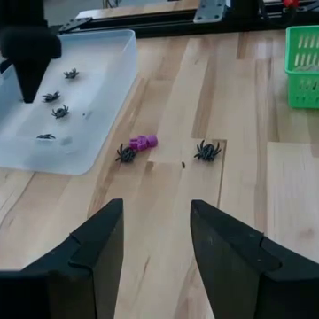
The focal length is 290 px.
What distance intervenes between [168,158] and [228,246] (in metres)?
0.266

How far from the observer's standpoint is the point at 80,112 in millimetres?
425

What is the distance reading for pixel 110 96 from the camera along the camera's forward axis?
0.378 meters

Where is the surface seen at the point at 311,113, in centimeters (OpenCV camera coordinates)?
(17.9, -5.4, 35.8)

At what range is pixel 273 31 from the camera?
505mm

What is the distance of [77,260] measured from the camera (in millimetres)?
60

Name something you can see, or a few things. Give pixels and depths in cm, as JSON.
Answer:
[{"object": "purple trinket", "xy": [143, 141], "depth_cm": 35.1}, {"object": "black spider", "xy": [127, 154], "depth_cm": 34.8}]

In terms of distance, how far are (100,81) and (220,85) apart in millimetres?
195

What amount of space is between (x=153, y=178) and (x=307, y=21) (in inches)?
15.37

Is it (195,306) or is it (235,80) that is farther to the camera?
(235,80)

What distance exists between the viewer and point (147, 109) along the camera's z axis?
0.408m

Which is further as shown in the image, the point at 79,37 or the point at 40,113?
the point at 79,37

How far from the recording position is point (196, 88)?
42.6 centimetres

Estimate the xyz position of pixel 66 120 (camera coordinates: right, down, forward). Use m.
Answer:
(-0.137, -0.057, 0.414)

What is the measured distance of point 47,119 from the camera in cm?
42.2

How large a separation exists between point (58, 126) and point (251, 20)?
0.378 m

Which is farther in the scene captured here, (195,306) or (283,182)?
(283,182)

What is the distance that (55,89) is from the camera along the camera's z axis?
18.83 inches
